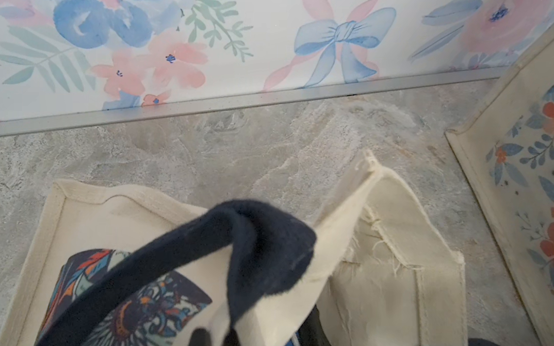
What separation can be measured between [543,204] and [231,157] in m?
0.324

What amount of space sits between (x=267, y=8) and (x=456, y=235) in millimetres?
328

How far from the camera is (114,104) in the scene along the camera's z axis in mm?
433

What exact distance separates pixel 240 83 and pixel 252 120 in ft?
0.206

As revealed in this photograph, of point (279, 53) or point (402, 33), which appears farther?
point (402, 33)

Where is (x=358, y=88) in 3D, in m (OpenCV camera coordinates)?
(0.120, -0.122, 0.553)

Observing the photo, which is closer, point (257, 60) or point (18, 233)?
point (18, 233)

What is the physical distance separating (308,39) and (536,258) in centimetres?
33.5

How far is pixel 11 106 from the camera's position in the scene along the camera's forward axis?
0.376m

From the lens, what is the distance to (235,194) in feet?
1.322

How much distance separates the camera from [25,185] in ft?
1.124

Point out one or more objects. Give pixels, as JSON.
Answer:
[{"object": "navy handle", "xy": [155, 275]}]

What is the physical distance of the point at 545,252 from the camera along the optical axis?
1.335ft

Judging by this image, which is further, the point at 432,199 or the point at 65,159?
the point at 432,199

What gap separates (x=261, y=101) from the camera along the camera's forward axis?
48.5 centimetres

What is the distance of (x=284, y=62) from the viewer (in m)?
0.486

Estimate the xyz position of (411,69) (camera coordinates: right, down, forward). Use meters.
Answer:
(0.211, -0.159, 0.598)

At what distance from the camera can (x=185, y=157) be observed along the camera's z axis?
411 mm
